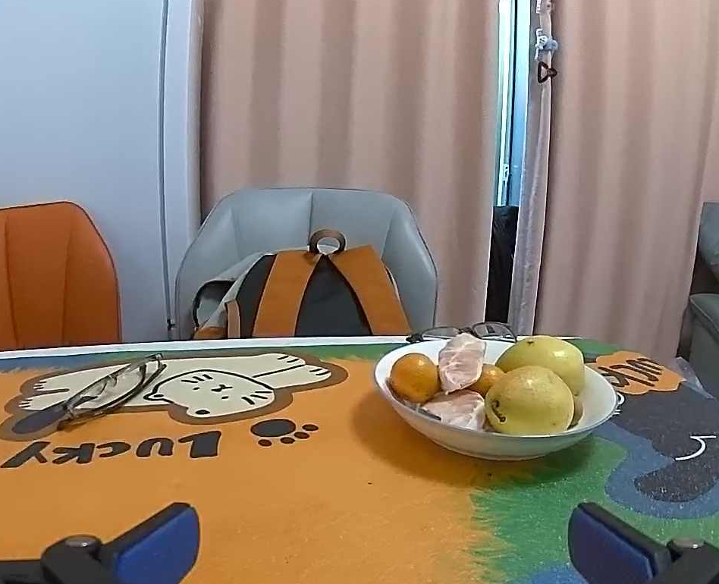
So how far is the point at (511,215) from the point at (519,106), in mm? 375 millimeters
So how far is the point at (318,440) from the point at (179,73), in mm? 973 millimeters
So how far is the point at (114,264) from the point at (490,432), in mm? 922 millimeters
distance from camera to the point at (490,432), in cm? 39.0 centimeters
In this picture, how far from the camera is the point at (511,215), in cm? 187.1 centimeters
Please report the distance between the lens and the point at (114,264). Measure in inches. 42.3 inches
